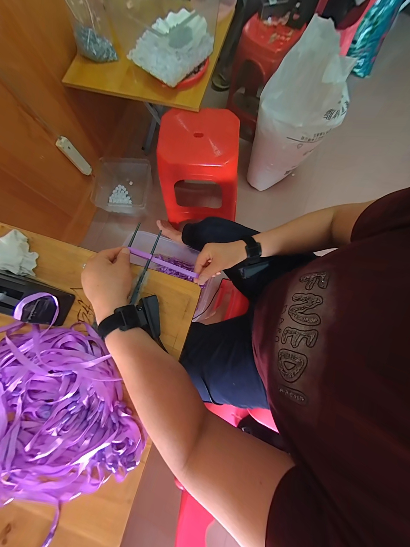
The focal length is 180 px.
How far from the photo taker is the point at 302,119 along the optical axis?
0.774 metres

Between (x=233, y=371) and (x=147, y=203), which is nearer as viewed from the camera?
(x=233, y=371)

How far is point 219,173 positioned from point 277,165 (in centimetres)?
50.1

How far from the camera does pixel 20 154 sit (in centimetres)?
72.1

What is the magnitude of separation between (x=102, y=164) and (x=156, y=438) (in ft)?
4.435

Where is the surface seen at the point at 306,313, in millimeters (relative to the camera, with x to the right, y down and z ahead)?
(140, 55, 247)

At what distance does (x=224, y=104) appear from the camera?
4.657 ft

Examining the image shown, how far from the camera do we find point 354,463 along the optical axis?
152mm

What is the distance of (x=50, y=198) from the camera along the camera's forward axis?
885 mm

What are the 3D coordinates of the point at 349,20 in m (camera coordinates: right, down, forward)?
(0.815, -1.428, 1.015)

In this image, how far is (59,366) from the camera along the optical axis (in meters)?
0.290

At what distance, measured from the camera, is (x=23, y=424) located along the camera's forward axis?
29.6 cm

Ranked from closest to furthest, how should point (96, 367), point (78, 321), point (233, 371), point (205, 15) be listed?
point (96, 367), point (78, 321), point (233, 371), point (205, 15)

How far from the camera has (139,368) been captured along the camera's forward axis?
0.808 feet

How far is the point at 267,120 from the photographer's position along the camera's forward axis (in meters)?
0.877

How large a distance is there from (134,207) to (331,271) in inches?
41.57

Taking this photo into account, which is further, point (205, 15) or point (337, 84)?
point (205, 15)

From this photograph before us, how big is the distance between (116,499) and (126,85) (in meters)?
1.374

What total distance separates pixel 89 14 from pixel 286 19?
0.914 m

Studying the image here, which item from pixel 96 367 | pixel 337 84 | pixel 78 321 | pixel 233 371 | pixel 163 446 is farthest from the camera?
pixel 337 84

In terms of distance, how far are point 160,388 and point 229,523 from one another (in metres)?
0.146

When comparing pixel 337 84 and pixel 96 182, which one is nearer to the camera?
pixel 337 84

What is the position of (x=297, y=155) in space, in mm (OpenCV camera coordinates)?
(486, -621, 945)
